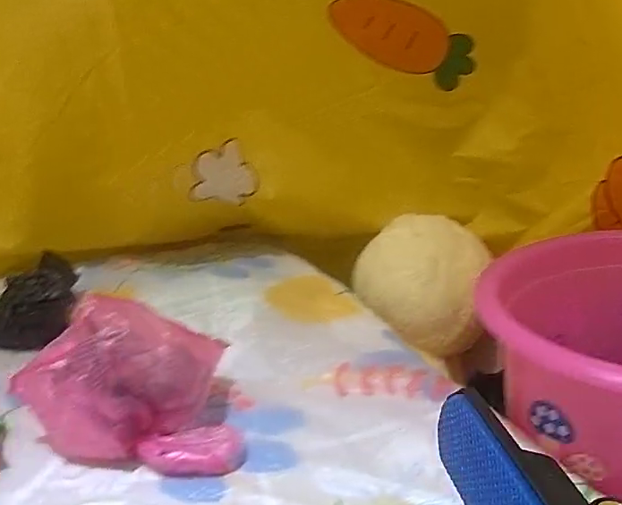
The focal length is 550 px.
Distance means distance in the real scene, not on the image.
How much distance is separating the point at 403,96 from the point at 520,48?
0.16 meters

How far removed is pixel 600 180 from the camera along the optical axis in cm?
52.5

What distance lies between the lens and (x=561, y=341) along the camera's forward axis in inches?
16.21

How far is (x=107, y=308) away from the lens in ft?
0.94

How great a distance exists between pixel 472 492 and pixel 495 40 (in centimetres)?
59.0

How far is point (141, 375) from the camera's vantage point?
0.916ft

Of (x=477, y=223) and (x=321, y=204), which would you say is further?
(x=477, y=223)

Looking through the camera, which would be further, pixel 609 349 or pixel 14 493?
pixel 609 349

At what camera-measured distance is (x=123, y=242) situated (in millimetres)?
526

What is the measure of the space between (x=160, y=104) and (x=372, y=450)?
31.7 centimetres

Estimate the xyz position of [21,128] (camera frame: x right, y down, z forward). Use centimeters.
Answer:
(-25.2, -11.2, 43.0)

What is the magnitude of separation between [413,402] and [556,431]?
0.320 ft

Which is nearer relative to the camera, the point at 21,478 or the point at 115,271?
the point at 21,478

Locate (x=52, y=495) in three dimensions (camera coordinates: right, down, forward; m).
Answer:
(-0.140, 0.139, 0.264)

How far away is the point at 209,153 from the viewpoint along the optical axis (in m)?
0.47

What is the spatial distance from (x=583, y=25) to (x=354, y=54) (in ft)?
0.85

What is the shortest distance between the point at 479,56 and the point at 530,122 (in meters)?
0.10

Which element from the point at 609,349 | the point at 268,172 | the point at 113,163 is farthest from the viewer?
the point at 268,172

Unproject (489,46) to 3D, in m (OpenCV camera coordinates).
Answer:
(0.212, -0.231, 0.583)

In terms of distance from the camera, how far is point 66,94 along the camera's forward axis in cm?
41.7

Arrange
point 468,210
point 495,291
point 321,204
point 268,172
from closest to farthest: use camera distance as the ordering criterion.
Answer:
point 495,291, point 268,172, point 321,204, point 468,210

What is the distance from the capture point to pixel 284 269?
20.21 inches

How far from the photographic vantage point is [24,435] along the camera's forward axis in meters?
0.31
